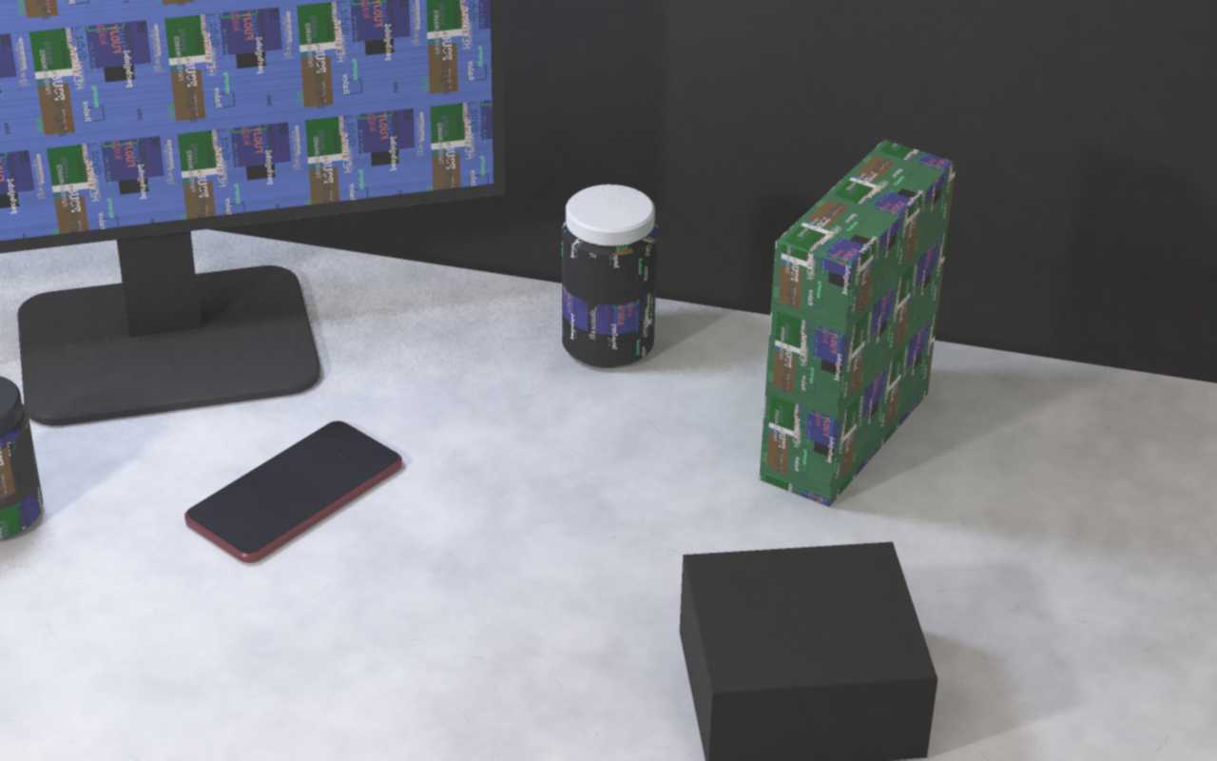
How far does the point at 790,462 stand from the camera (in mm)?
1602

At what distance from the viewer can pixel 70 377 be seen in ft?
5.574

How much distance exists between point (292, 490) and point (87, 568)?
0.497ft

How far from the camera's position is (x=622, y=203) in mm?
1689

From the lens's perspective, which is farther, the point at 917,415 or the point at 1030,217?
the point at 1030,217

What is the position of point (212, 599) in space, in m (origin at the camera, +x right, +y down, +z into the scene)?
(-0.265, 0.147, 1.516)

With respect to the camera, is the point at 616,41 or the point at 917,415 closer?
the point at 917,415

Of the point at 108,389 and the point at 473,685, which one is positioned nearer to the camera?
the point at 473,685

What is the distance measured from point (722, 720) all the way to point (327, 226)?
0.810 metres

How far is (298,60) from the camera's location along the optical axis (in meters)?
1.630

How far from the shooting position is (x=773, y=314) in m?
1.541

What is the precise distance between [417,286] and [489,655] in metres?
0.437

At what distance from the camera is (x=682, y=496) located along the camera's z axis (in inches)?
63.46

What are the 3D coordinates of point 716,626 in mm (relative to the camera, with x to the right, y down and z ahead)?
(67, 152, 1400)

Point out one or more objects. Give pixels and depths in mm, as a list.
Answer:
- box (854, 320): 1521 mm
- jar (608, 276): 1679 mm

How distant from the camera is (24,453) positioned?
5.038ft

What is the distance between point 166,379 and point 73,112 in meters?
0.215

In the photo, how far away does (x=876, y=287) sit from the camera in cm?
153.7
